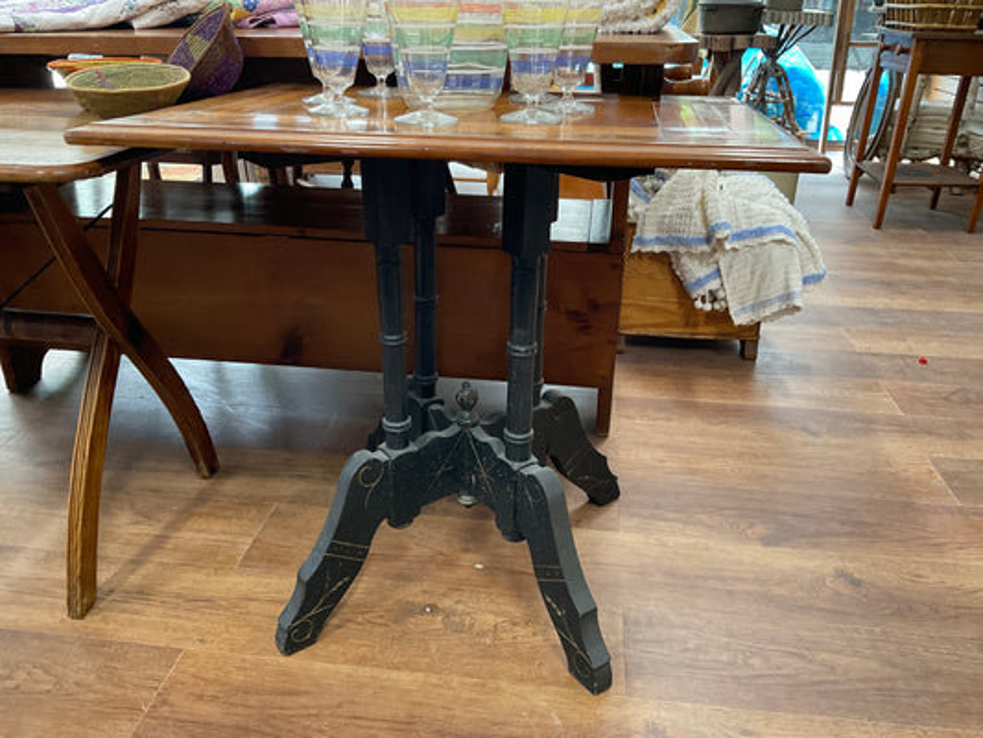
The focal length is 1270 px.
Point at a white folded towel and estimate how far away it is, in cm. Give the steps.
Position in the image: (731, 242)
Edge pixels: (633, 187), (810, 285)
Size in pixels = √((810 - 633)² + (285 - 187)²) = 202 px
True size ≈ 39.1 cm
Distance = focal length · true size / size in pixels = 1270 · 39.1 / 202 = 245.8 cm
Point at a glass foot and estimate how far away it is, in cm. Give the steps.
Position in the image: (426, 119)
Edge pixels: (395, 119), (456, 119)
Size in pixels = 456 - 395 = 61 px
True size ≈ 7.0 cm
Distance = focal length · true size / size in pixels = 1270 · 7.0 / 61 = 145.7 cm
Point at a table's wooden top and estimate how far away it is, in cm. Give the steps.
Position in the image: (471, 135)
Edge pixels: (67, 135), (825, 157)
Size in pixels = √((825 - 67)² + (157 - 135)²) = 758 px
True size ≈ 84.8 cm
Distance = focal length · true size / size in pixels = 1270 · 84.8 / 758 = 142.1 cm
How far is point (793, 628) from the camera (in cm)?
175.3
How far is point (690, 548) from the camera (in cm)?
192.1
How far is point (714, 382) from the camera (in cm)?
250.3
